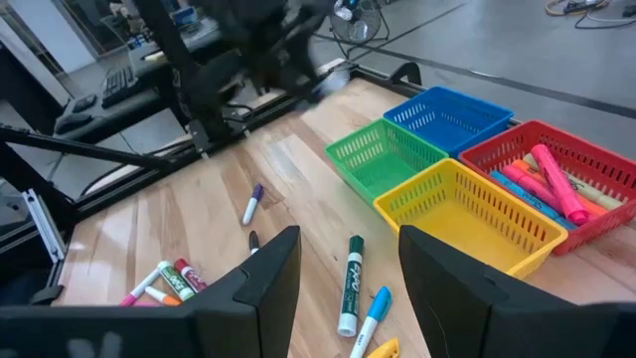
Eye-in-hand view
With y measured downward from the top of the image, whose center has the higher y number, the green marker located at <348, 323> or the pink marker located at <577, 215>?
The green marker.
If a push sent the green marker located at <348, 323> sliding toward the red marker located at <189, 273>, which direction would it head from the camera's viewpoint, left or right?
Left.
To widen the gap between the red marker located at <189, 273> and the pink marker located at <577, 215> by nudging only the pink marker located at <577, 215>, which side of the pink marker located at <577, 215> do you touch, left or right, in the camera's view?
Left.
The pink marker located at <577, 215> should sit in the middle of the final image. Trimming is not allowed, only adding canvas: which side, right or left?
Right.
